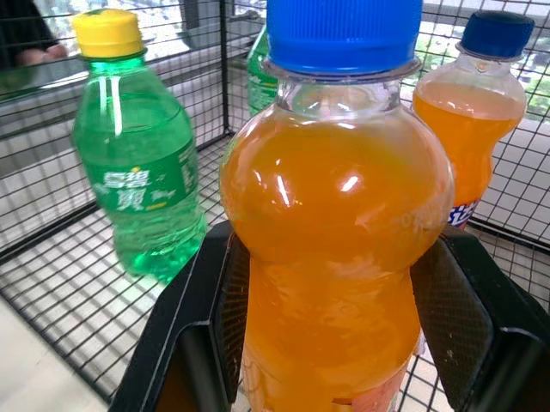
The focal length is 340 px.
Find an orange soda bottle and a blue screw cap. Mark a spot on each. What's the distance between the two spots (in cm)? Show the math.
Orange soda bottle: at (337, 249), depth: about 6.8 cm
Blue screw cap: at (342, 33), depth: about 5.8 cm
Offset in the image plane: about 3.8 cm
Depth offset = 6.8 - 5.8 = 1.0 cm
Straight-line distance = sqrt(offset in the image plane^2 + depth offset^2) = sqrt(3.8^2 + 1.0^2) = 3.9 cm
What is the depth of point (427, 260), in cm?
8.2
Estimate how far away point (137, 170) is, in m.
0.184
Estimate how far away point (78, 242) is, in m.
0.271
